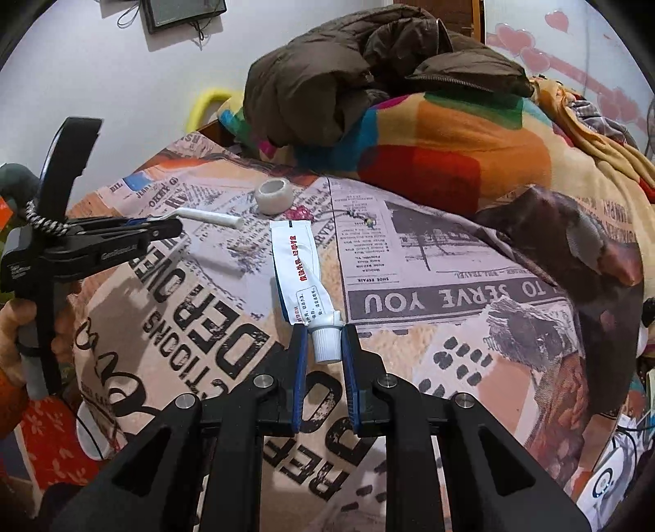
More than 46 cm between the camera and the charm at x=366, y=217?
=> No
Say how far the white toothpaste tube at x=297, y=266 is from the charm at x=366, y=217.
=> 11.3 cm
How far off is the spot at pixel x=278, y=311 from whoever took this picture?
=> 18.4 cm
How much more depth does the spot at pixel x=486, y=246 have than the white toothpaste tube at x=297, y=266?
=> 4.8 cm
